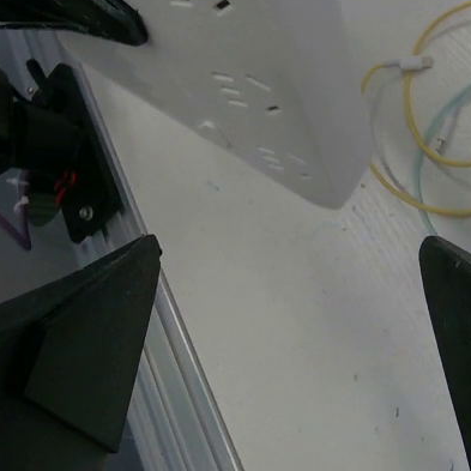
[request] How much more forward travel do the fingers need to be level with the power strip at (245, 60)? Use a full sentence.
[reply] Ignoring sideways offset, the power strip at (245, 60) is ahead of the fingertips along the tool axis by 0.033 meters.
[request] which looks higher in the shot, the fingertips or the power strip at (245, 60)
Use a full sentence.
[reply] In the shot, the power strip at (245, 60) appears higher than the fingertips.
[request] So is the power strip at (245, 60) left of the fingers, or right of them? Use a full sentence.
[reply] With respect to the fingers, the power strip at (245, 60) is located on the left.
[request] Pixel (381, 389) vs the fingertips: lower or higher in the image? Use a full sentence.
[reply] Pixel (381, 389) is lower in the image.
